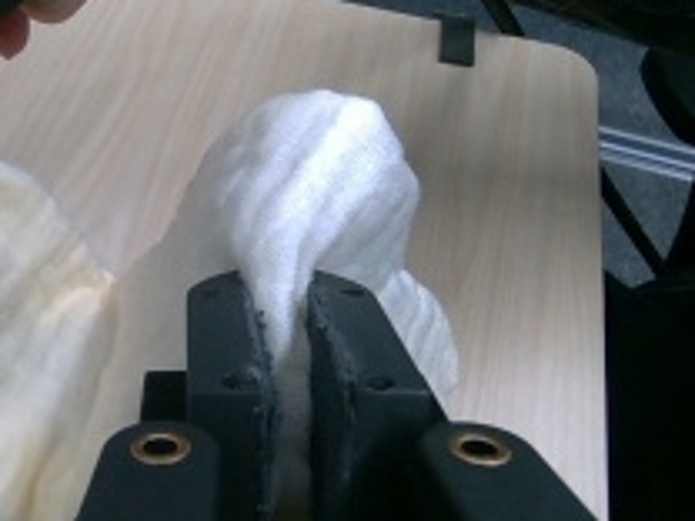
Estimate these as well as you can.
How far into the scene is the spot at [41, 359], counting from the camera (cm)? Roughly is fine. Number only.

16

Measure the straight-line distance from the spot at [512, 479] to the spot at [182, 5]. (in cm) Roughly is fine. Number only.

44

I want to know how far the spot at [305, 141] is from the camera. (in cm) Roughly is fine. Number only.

12

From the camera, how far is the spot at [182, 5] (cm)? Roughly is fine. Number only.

45

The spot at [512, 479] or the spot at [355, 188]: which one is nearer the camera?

spot at [512, 479]

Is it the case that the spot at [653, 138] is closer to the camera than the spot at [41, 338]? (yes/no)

No

